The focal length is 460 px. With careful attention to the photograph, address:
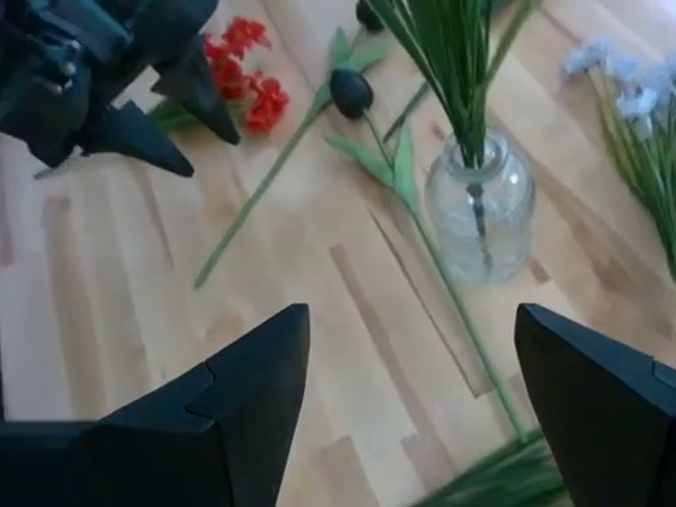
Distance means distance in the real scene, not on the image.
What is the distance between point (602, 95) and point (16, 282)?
22.19 inches

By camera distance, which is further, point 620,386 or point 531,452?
point 531,452

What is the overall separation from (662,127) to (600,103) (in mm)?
63

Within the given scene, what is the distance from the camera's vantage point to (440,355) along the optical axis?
1.031 feet

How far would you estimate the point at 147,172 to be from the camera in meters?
0.479

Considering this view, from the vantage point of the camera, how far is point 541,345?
0.297ft

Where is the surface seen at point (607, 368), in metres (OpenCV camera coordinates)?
(0.044, 0.019, 0.070)

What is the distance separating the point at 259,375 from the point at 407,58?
41.0cm

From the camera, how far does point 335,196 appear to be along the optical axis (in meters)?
0.391

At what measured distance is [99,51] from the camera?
0.300 m

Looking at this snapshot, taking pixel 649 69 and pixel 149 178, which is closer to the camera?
pixel 649 69

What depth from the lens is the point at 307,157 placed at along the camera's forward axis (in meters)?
0.418

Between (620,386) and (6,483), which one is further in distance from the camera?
(620,386)

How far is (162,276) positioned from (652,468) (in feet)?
1.352

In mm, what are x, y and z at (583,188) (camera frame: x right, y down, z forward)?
(181, -48, 321)

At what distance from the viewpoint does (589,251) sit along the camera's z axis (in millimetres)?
304

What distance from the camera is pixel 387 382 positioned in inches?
12.60

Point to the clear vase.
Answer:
(479,204)
